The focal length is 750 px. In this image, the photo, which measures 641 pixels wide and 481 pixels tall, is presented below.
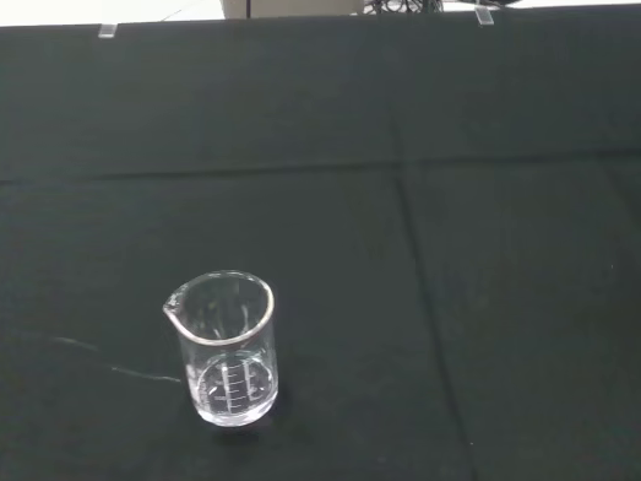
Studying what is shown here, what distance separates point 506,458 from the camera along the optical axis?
51.8 cm

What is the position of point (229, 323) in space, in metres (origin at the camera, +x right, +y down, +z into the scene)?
(-0.065, 0.060, 0.541)

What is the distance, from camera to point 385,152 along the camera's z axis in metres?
0.783

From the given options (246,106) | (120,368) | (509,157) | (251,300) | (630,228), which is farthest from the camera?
(246,106)

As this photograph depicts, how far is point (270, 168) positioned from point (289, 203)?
0.197ft

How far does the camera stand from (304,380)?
571 millimetres

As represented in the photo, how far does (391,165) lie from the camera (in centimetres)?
76.9

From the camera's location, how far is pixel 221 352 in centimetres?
49.4

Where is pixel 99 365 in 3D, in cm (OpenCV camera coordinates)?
(-17.1, 9.7, 58.8)

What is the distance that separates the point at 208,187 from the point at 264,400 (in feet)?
0.906

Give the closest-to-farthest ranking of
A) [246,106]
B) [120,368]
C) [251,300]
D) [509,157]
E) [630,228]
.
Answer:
1. [251,300]
2. [120,368]
3. [630,228]
4. [509,157]
5. [246,106]

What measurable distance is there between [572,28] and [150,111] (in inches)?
21.64

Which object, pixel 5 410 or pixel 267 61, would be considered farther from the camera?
pixel 267 61

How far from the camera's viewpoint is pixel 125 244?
688 mm

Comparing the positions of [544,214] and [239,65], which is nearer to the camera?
[544,214]

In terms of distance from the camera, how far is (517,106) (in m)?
0.843

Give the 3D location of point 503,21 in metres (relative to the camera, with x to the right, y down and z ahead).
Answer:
(0.243, -0.291, 0.994)

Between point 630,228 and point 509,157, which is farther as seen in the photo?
point 509,157

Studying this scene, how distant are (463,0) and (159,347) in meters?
2.620

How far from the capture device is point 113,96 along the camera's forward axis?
875mm

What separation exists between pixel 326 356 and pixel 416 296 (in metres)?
0.099

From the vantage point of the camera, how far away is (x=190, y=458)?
525 millimetres

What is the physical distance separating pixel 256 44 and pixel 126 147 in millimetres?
252
